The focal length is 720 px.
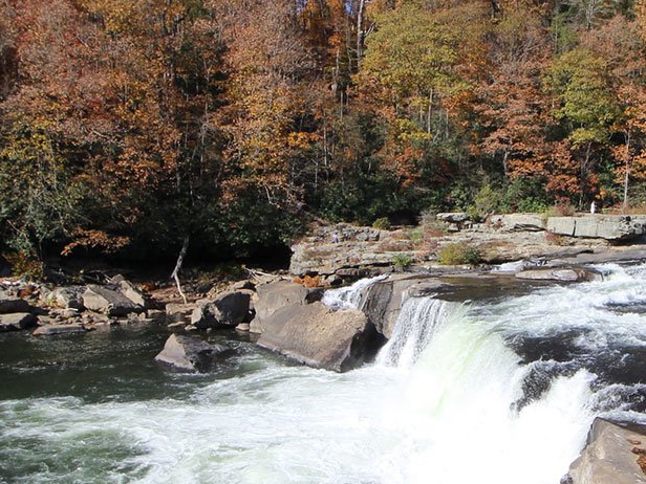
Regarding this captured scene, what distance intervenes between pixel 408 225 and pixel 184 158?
887cm

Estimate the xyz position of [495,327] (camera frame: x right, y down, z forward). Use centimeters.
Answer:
(341, 166, 1375)

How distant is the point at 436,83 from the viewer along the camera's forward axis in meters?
30.0

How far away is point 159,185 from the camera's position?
24.7 metres

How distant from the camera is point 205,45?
1082 inches

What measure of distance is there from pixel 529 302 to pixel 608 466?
9.60 meters

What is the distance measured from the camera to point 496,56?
31.3 m

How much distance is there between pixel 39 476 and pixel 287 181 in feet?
54.3

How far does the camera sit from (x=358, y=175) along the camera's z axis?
2910 cm

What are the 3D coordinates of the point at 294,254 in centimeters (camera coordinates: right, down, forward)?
(-75, 37, 2321)

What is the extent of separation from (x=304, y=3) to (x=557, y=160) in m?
15.3

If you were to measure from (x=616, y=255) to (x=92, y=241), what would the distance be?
16249mm

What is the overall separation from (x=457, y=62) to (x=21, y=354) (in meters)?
20.4

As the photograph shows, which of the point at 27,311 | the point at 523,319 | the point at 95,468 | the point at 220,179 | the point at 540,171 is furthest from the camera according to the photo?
the point at 540,171

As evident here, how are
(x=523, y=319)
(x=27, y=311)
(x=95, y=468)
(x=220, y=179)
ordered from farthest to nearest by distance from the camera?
(x=220, y=179) > (x=27, y=311) > (x=523, y=319) > (x=95, y=468)

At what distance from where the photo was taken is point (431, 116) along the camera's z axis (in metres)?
30.7

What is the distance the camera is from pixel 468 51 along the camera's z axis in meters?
30.4

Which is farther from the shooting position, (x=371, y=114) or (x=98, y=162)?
(x=371, y=114)

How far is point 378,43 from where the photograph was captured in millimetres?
31572

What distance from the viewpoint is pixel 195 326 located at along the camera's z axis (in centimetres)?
1988

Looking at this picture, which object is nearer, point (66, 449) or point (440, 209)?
point (66, 449)

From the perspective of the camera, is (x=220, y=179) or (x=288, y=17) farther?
(x=288, y=17)

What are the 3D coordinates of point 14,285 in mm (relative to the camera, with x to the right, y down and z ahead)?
(-8260, 1192, 21782)
